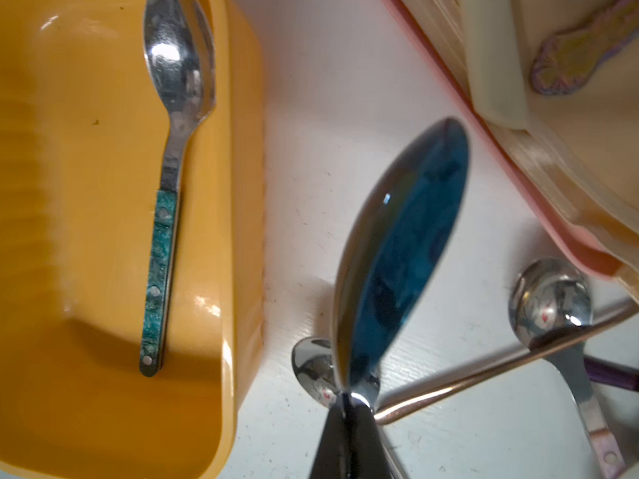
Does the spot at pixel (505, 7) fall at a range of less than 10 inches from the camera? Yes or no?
yes

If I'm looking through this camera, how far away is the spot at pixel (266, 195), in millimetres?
197

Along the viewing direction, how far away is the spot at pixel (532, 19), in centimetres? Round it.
15

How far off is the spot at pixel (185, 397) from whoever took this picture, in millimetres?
221

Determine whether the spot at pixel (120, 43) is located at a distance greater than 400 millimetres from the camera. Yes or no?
no

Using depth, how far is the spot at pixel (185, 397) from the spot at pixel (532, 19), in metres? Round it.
0.27

